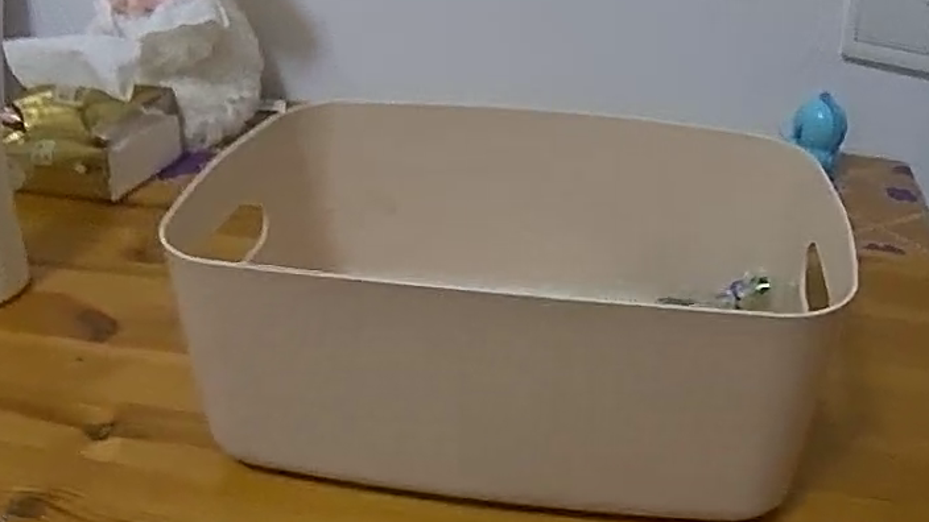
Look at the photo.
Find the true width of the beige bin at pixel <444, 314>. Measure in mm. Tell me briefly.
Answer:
The beige bin at pixel <444, 314> has a width of 264mm.
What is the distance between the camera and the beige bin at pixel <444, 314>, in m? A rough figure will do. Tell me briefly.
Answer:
From where the picture was taken, the beige bin at pixel <444, 314> is about 0.36m away.
